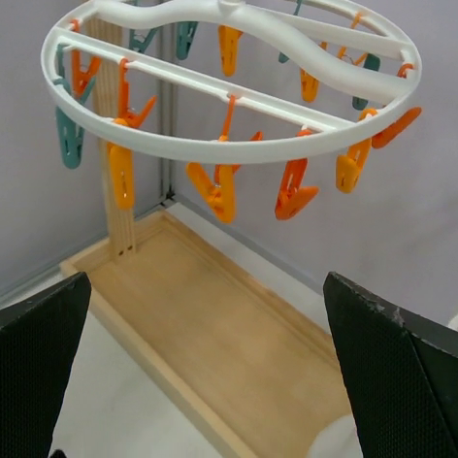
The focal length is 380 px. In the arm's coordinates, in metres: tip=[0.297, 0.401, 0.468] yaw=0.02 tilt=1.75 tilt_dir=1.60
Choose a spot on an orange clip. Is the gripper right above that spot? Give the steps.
Orange clip: pixel (82, 79)
Going straight down, the gripper lands: below the image
Offset right in the image ≈ -0.121 m
Offset up in the image ≈ 0.274 m
Image right, in the arm's axes = (cos(yaw), sin(yaw)) = (cos(0.02), sin(0.02)) = (1.000, 0.020)
Image up, in the arm's axes = (-sin(yaw), cos(yaw)) = (-0.020, 1.000)
Move = offset right × image right + offset up × image up = -0.121 × (1.000, 0.020) + 0.274 × (-0.020, 1.000) = (-0.126, 0.272) m
Goal = tip + move = (0.297, 0.401) + (-0.126, 0.272) = (0.171, 0.673) m
Length of the move = √((-0.126)² + 0.272²) = 0.300 m
Lined up (within 0.02 m)? 0.300 ≥ 0.02, so no
